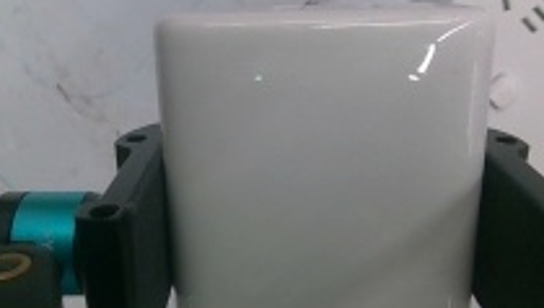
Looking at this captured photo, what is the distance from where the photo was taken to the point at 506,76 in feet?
0.786

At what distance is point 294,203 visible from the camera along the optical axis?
8.9 centimetres

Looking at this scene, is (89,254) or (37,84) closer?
(89,254)

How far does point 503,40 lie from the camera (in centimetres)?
23.7

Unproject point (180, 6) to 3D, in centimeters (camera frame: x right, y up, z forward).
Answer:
(-4.3, 7.0, 26.6)

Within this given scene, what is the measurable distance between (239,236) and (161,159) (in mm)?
18

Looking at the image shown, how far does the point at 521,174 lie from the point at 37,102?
24.6cm

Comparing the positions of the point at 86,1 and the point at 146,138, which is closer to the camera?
the point at 146,138

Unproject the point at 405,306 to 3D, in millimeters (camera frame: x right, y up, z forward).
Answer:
(22, -25, 93)

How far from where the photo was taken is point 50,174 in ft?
0.929

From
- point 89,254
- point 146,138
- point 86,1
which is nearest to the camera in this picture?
point 89,254

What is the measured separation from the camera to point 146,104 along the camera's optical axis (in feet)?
0.902

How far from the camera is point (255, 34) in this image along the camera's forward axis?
82 millimetres

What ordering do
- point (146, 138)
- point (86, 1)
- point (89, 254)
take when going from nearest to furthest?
point (89, 254) → point (146, 138) → point (86, 1)

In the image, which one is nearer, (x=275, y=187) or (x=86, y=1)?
(x=275, y=187)

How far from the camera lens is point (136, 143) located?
103mm

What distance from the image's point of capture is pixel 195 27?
0.082 m

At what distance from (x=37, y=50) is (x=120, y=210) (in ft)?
0.737

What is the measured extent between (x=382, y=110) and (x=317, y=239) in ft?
0.076

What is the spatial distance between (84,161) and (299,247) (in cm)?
21.5

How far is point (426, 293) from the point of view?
9.3cm

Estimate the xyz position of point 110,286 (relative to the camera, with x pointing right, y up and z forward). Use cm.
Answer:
(-2.2, -1.8, 7.7)
